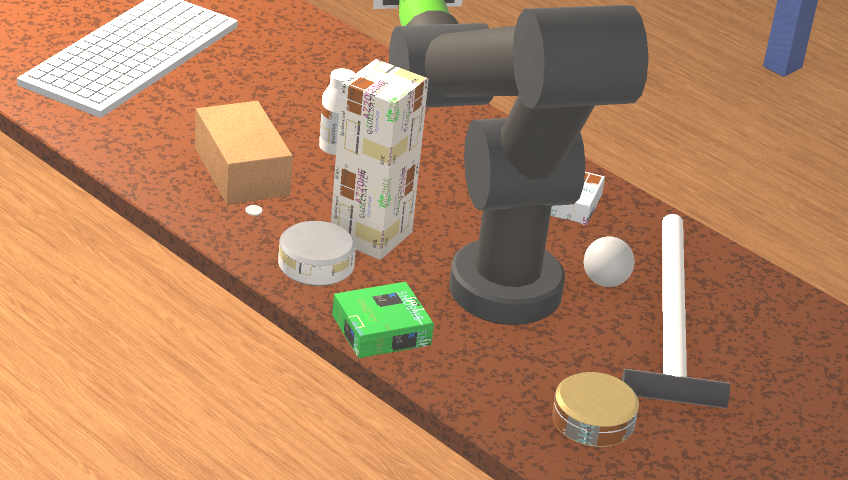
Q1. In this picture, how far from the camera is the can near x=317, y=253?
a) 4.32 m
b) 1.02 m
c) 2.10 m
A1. c)

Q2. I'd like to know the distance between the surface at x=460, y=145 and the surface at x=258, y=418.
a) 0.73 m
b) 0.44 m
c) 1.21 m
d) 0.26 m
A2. a)

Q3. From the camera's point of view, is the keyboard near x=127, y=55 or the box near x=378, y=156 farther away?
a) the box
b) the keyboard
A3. b)

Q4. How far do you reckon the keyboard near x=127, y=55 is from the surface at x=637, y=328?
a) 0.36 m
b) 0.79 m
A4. b)

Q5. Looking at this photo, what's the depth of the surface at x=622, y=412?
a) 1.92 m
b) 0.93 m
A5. a)

